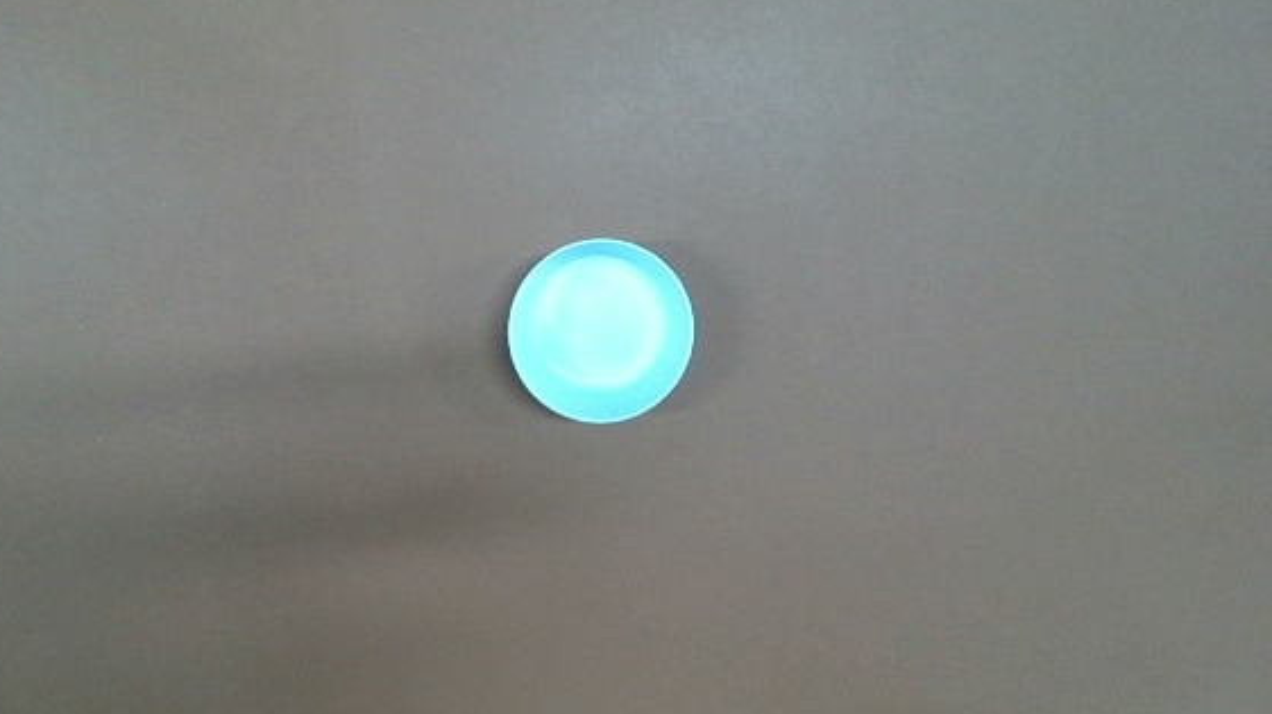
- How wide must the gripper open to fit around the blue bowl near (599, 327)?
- Something like 0.122 metres.
